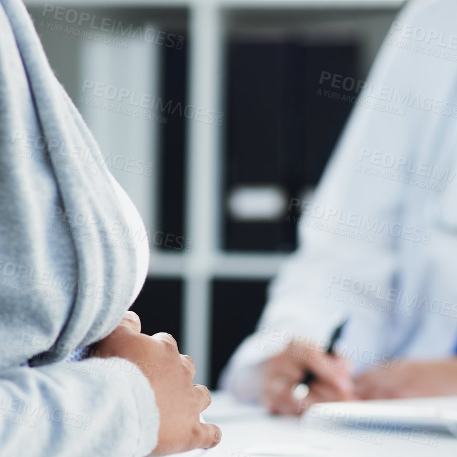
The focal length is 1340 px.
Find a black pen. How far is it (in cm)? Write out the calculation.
Pixel: (308, 374)
Opposite edges: (295, 399), (347, 319)
Span in pixels = sqrt((347 - 295)^2 + (399 - 319)^2) = 95 px
Physical span ≈ 9.2 cm
Distance = focal length * physical span / span in pixels = 1340 * 9.2 / 95 = 129.8 cm
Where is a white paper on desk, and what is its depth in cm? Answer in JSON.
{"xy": [446, 419], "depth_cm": 106.3}
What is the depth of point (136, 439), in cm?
80.8
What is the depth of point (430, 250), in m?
1.71
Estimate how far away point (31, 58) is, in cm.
79.1
